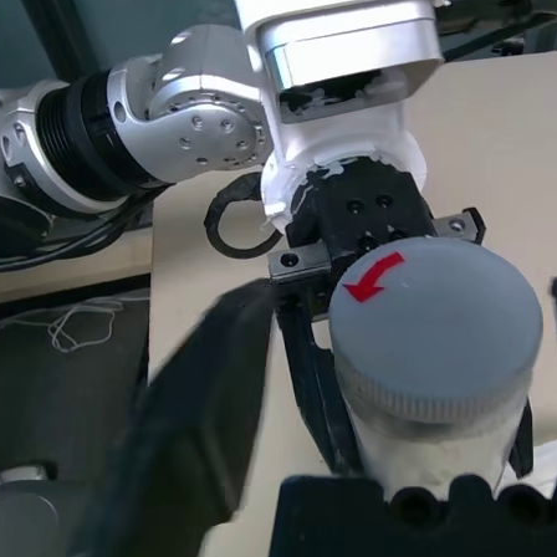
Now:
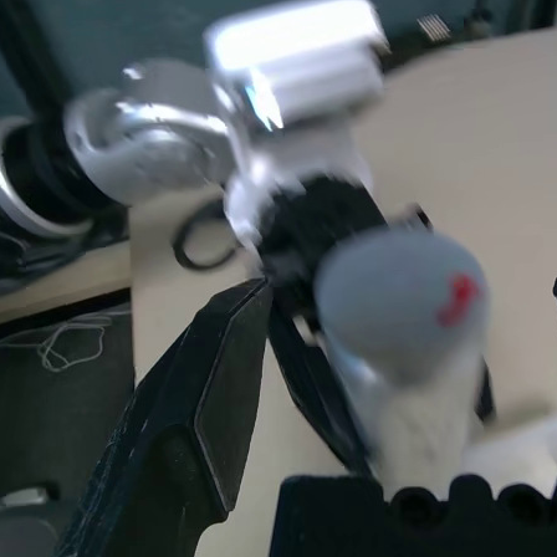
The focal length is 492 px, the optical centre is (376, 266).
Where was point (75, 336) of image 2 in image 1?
[86, 318]
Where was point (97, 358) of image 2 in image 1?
[106, 342]
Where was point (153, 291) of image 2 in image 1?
[174, 279]
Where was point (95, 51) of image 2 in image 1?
[131, 40]
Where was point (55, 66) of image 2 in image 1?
[91, 51]
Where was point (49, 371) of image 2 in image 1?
[57, 351]
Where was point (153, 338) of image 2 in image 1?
[169, 325]
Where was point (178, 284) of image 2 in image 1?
[200, 273]
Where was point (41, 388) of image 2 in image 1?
[48, 367]
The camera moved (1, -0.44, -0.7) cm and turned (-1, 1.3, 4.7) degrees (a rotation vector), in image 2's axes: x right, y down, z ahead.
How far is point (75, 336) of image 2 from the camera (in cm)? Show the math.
In image 1: (86, 318)
Lens distortion: small
Without the rotation = (86, 318) rotated by (1, -1.3, -4.7) degrees = (76, 334)
Shift in y = 334 - 336 = -2 px, too small to triangulate
Estimated depth ≈ 121.5 cm
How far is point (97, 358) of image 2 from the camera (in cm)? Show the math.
In image 1: (106, 342)
Lens distortion: small
Without the rotation = (106, 342) rotated by (1, -1.3, -4.7) degrees = (99, 357)
Shift in x = 99 - 97 = 2 px, too small to triangulate
Estimated depth ≈ 116.5 cm
